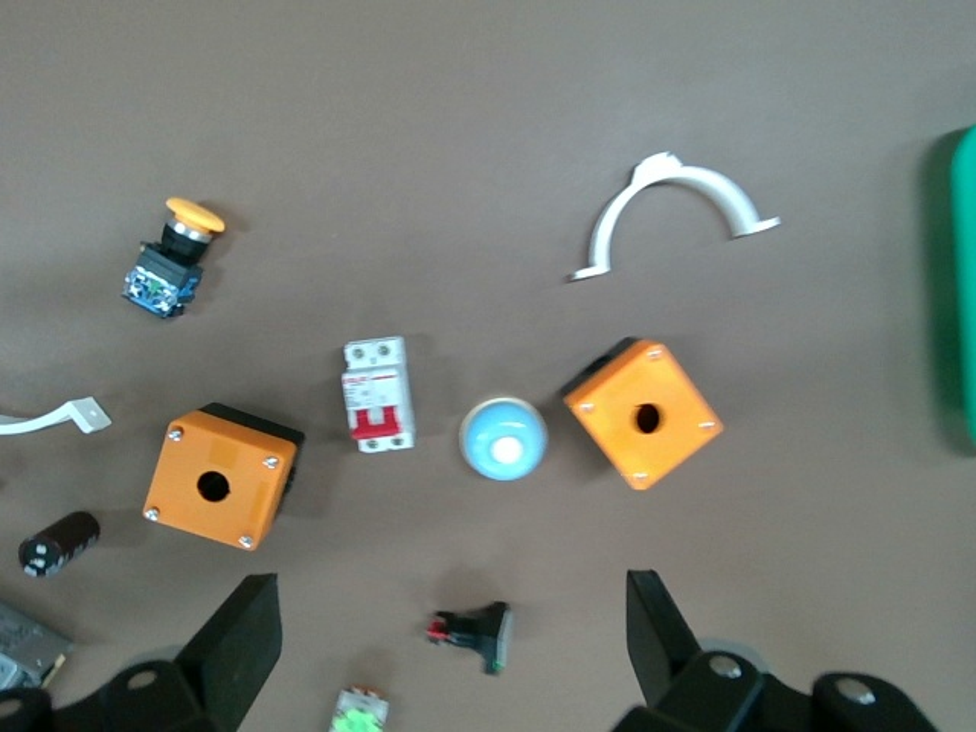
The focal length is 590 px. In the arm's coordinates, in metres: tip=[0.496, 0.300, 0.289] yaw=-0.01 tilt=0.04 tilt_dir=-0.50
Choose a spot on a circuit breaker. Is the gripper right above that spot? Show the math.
Circuit breaker: pixel (374, 380)
Going straight down, the gripper lands at: (461, 395)
Offset right in the picture ≈ -0.055 m
Offset up in the picture ≈ 0.022 m
Picture right, in the arm's axes = (cos(yaw), sin(yaw)) = (cos(-0.01), sin(-0.01)) = (1.000, -0.010)
Picture up, in the arm's axes = (-sin(yaw), cos(yaw)) = (0.010, 1.000)
Move = offset right · picture right + offset up · picture up = -0.055 · (1.000, -0.010) + 0.022 · (0.010, 1.000) = (-0.055, 0.023) m
New position = tip + move = (0.496, 0.300) + (-0.055, 0.023) = (0.441, 0.323) m
Length of the move = √((-0.055)² + 0.023²) = 0.060 m
Lined up (within 0.02 m)? 0.060 ≥ 0.02, so no
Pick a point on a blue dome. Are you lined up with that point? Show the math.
Blue dome: pixel (504, 433)
Going straight down, the gripper lands at: (461, 395)
Offset right in the picture ≈ 0.030 m
Offset up in the picture ≈ -0.021 m
Picture right, in the arm's axes = (cos(yaw), sin(yaw)) = (cos(-0.01), sin(-0.01)) = (1.000, -0.010)
Picture up, in the arm's axes = (-sin(yaw), cos(yaw)) = (0.010, 1.000)
Move = offset right · picture right + offset up · picture up = 0.030 · (1.000, -0.010) + (-0.021) · (0.010, 1.000) = (0.030, -0.021) m
New position = tip + move = (0.496, 0.300) + (0.030, -0.021) = (0.526, 0.279) m
Length of the move = √(0.030² + (-0.021)²) = 0.037 m
Lined up (within 0.02 m)? 0.037 ≥ 0.02, so no
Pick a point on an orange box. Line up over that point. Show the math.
Orange box: pixel (638, 404)
Going straight down, the gripper lands at: (461, 395)
Offset right in the picture ≈ 0.119 m
Offset up in the picture ≈ 0.002 m
Picture right, in the arm's axes = (cos(yaw), sin(yaw)) = (cos(-0.01), sin(-0.01)) = (1.000, -0.010)
Picture up, in the arm's axes = (-sin(yaw), cos(yaw)) = (0.010, 1.000)
Move = offset right · picture right + offset up · picture up = 0.119 · (1.000, -0.010) + 0.002 · (0.010, 1.000) = (0.119, 0.001) m
New position = tip + move = (0.496, 0.300) + (0.119, 0.001) = (0.615, 0.301) m
Length of the move = √(0.119² + 0.001²) = 0.119 m
Already lined up (within 0.02 m)? 0.119 ≥ 0.02, so no
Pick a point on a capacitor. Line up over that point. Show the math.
Capacitor: pixel (52, 548)
Going straight down, the gripper lands at: (461, 395)
Offset right in the picture ≈ -0.278 m
Offset up in the picture ≈ -0.089 m
Picture right, in the arm's axes = (cos(yaw), sin(yaw)) = (cos(-0.01), sin(-0.01)) = (1.000, -0.010)
Picture up, in the arm's axes = (-sin(yaw), cos(yaw)) = (0.010, 1.000)
Move = offset right · picture right + offset up · picture up = -0.278 · (1.000, -0.010) + (-0.089) · (0.010, 1.000) = (-0.279, -0.086) m
New position = tip + move = (0.496, 0.300) + (-0.279, -0.086) = (0.217, 0.214) m
Length of the move = √((-0.279)² + (-0.086)²) = 0.292 m
Already lined up (within 0.02 m)? 0.292 ≥ 0.02, so no
